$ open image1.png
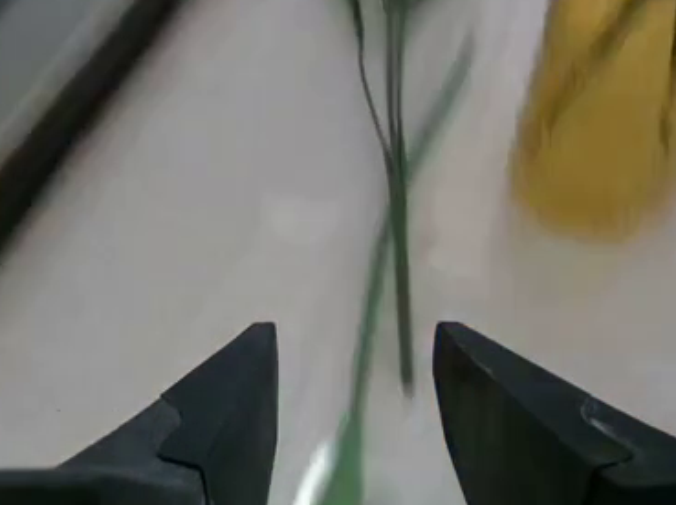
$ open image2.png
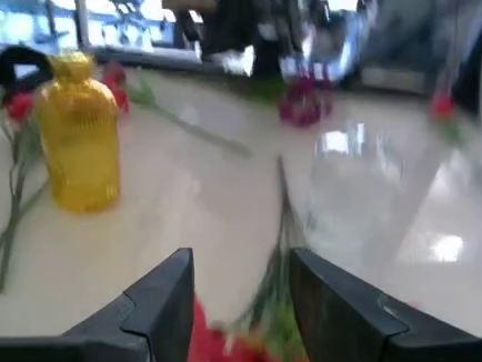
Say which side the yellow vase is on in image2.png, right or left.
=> left
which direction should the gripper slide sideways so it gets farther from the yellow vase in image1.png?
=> left
